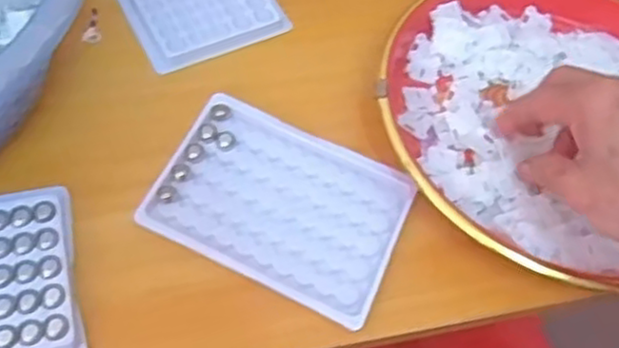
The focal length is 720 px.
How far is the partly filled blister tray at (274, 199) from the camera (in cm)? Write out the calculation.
Opposite edges: (172, 154), (388, 261)
Real span ≈ 13.2 cm
Span in pixels = √((388 − 172)² + (261 − 154)²) = 241 px
Distance = focal length × real span ÷ span in pixels = 720 × 13.2 ÷ 241 = 39.4 cm
